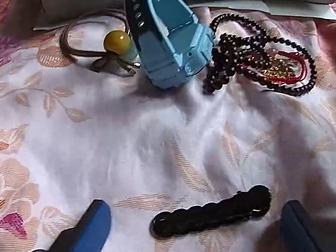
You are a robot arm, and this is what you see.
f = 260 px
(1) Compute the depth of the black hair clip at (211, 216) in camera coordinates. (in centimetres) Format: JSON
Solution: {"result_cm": 11.7}
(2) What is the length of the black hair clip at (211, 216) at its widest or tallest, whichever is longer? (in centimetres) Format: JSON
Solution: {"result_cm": 5.9}
